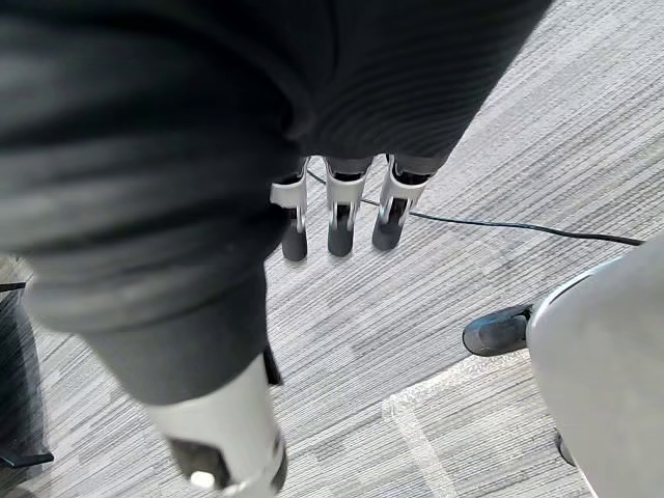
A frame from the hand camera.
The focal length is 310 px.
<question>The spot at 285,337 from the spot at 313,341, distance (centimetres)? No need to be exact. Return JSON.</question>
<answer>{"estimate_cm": 7}</answer>
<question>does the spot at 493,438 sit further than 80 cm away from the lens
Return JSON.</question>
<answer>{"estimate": false}</answer>
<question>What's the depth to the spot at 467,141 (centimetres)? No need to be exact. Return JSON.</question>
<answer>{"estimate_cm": 56}</answer>
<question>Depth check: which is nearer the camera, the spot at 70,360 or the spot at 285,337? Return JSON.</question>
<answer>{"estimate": "spot at 285,337"}</answer>
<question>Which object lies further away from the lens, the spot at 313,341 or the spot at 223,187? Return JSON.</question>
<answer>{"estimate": "spot at 313,341"}</answer>
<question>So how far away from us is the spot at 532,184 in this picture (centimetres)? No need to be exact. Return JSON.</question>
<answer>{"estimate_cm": 51}</answer>
